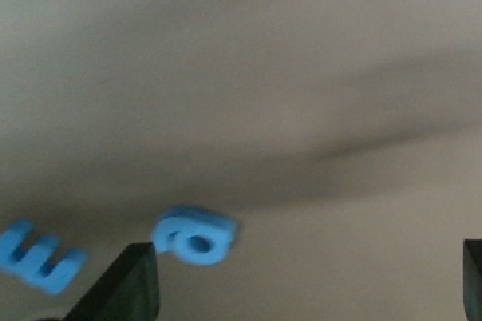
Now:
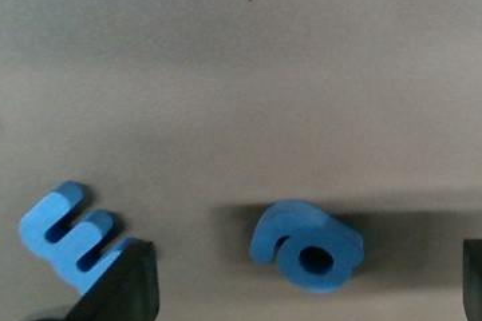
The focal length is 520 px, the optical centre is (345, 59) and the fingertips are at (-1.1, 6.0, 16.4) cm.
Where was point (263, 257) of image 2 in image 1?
[164, 247]
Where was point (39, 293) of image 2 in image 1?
[16, 300]
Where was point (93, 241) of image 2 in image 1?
[45, 257]
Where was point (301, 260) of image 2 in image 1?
[191, 245]
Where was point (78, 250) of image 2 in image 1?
[36, 265]
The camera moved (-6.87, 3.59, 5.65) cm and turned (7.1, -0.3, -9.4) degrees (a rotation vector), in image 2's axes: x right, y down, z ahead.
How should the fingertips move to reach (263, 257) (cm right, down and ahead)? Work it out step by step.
In image 1: (164, 247)
Lens distortion: small
Without the rotation = (164, 247) rotated by (-7.1, 0.3, 9.4) degrees = (123, 289)
Disparity in x = 123 - 263 = -140 px
Pixels from centre = 123 - 345 = -222 px
Depth = (focal length · move right - pixels from centre · move ahead) / disparity = (520 · (-6.87) - (-222) · 5.65) / (-140) = (-3572.4 - (-1254.3)) / (-140) = -2318.1 / (-140) = 16.6 cm
Right of the camera = (x - centre x) · depth / focal length = (263 - 345) · 16.6 / 520 = -2.6 cm
Down from the camera = (y - centre y) · depth / focal length = (257 - 59) · 16.6 / 520 = 6.3 cm
Offset = (right, down, depth) - fingertips = (-2.6, 6.3, 16.6) - (-1.1, 6.0, 16.4) = (-1.5, 0.3, 0.2) cm
Between the fingers? yes
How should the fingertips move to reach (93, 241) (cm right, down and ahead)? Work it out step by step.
In image 1: (45, 257)
Lens distortion: small
Without the rotation = (45, 257) rotated by (-7.1, 0.3, 9.4) degrees = (-2, 278)
Disparity in x = -2 - 93 = -95 px
Pixels from centre = -2 - 345 = -347 px
Depth = (focal length · move right - pixels from centre · move ahead) / disparity = (520 · (-6.87) - (-347) · 5.65) / (-95) = (-3572.4 - (-1960.55)) / (-95) = -1611.85 / (-95) = 17.0 cm
Right of the camera = (x - centre x) · depth / focal length = (93 - 345) · 17.0 / 520 = -8.2 cm
Down from the camera = (y - centre y) · depth / focal length = (241 - 59) · 17.0 / 520 = 6.0 cm
Offset = (right, down, depth) - fingertips = (-8.2, 6.0, 17.0) - (-1.1, 6.0, 16.4) = (-7.1, 0.0, 0.6) cm
Between the fingers? no
